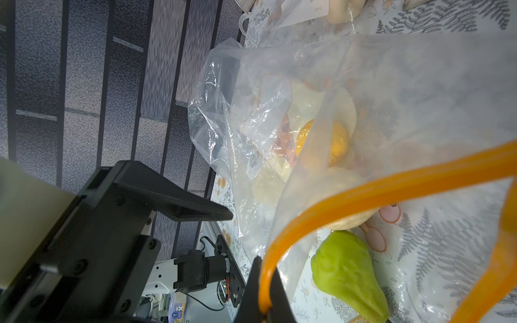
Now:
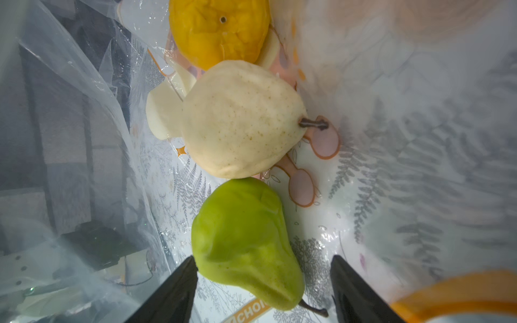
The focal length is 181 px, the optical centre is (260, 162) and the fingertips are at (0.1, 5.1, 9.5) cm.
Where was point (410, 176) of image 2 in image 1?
[449, 255]
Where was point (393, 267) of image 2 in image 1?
[445, 310]
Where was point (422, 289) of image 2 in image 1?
out of view
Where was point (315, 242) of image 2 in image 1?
[389, 289]
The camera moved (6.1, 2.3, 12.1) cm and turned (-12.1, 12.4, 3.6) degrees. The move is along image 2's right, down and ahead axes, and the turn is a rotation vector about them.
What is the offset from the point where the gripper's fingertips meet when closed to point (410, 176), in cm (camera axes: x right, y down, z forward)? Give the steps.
In image 1: (449, 255)
Lens distortion: small
With the camera's turn undone = (449, 255) rotated by (12.1, -12.4, -3.6) degrees = (376, 192)
Disparity in x = 376 − 410 = -34 px
Pixels from centre = 376 − 260 = 116 px
Depth = (focal length × move right − pixels from centre × move ahead) ÷ disparity = (181 × 6.1 − 116 × 12.1) ÷ (-34) = (1104.1 − 1403.6) ÷ (-34) = -299.5 ÷ (-34) = 8.8 cm
Right of the camera = (x − centre x) × depth ÷ focal length = (410 − 260) × 8.8 ÷ 181 = 7.3 cm
Down from the camera = (y − centre y) × depth ÷ focal length = (176 − 162) × 8.8 ÷ 181 = 0.7 cm
Offset = (right, down, depth) − fingertips = (7.3, 0.7, 8.8) − (0.1, 5.1, 9.5) = (7.2, -4.4, -0.7) cm
Between the fingers? no
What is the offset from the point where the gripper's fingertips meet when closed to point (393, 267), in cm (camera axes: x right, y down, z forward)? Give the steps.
In image 1: (445, 310)
Lens distortion: small, but non-square pixels can throw off triangulation
Estimated depth ≈ 9.7 cm
Right of the camera ≈ 7.1 cm
Down from the camera ≈ 5.2 cm
Offset = (right, down, depth) − fingertips = (7.1, 5.2, 9.7) − (0.1, 5.1, 9.5) = (7.0, 0.1, 0.2) cm
Between the fingers? no
